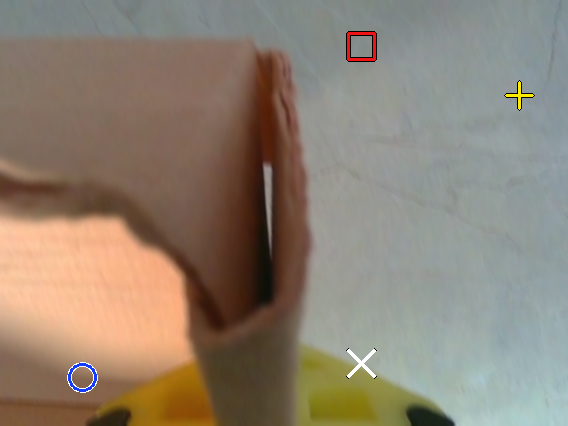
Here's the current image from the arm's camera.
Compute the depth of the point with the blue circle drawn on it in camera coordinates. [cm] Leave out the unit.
10.0
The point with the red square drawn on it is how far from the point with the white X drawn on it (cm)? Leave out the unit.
13.7
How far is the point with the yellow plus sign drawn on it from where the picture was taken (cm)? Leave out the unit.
19.7
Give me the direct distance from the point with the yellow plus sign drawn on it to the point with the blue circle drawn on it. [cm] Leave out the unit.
21.2
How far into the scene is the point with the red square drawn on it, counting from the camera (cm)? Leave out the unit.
16.4
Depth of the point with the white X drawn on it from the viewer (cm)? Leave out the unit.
18.7
